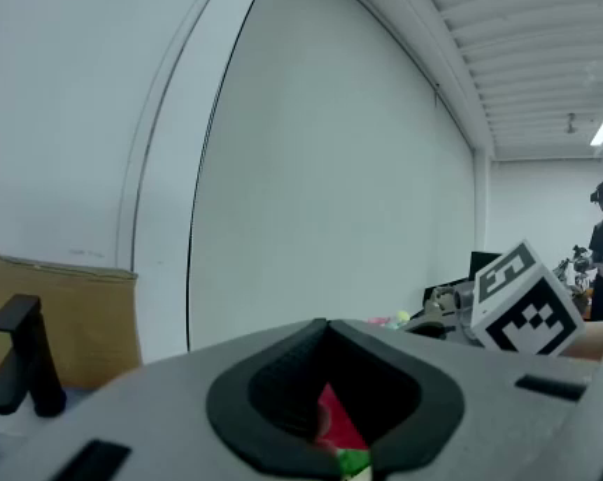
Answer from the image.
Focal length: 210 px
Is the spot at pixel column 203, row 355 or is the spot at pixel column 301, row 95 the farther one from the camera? The spot at pixel column 301, row 95
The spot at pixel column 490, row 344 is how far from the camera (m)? 0.104 m
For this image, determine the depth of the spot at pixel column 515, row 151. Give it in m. 2.721 m
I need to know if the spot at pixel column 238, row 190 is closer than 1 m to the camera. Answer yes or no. Yes
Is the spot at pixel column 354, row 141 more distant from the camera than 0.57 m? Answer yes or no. Yes
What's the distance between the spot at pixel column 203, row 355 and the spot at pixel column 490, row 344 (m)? 0.168 m
